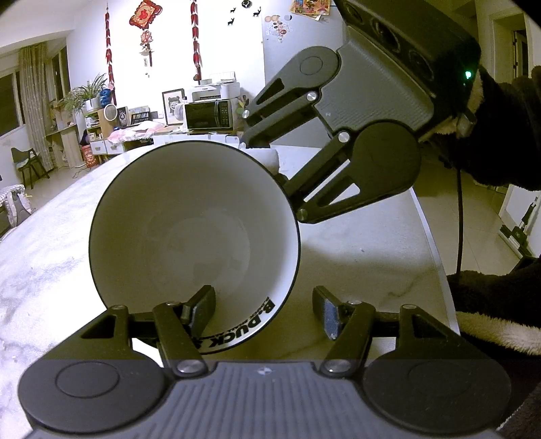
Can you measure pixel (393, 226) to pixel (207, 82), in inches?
86.7 in
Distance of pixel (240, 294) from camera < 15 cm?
yes
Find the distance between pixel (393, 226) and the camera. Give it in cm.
23.6 cm
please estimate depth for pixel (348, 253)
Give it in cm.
20.8 cm
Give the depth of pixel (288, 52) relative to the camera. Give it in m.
1.272 m
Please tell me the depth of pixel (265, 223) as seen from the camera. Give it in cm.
10.8 cm
